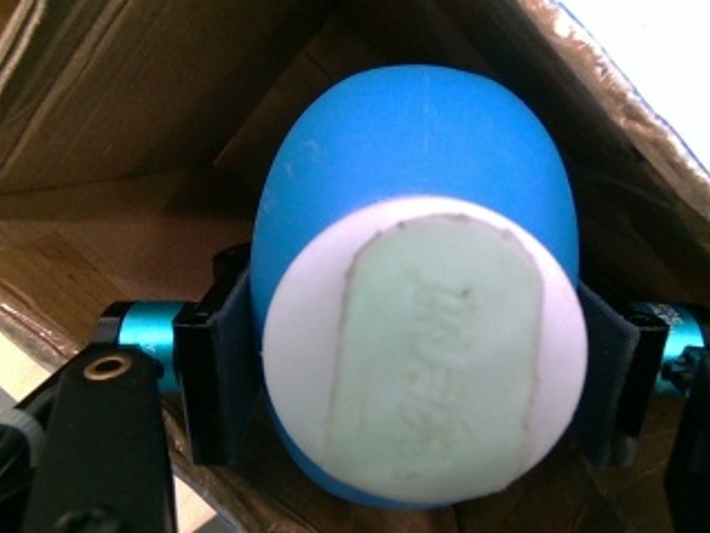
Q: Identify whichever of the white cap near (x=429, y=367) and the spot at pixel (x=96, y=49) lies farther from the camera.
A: The spot at pixel (x=96, y=49)
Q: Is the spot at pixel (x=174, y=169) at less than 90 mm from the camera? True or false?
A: False
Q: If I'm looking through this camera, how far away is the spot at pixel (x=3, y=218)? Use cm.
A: 9.8 cm
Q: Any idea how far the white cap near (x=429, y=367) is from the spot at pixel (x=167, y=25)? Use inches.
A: 3.7 in
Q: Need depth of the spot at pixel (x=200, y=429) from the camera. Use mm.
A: 76 mm
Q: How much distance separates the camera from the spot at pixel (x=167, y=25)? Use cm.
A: 10.5 cm
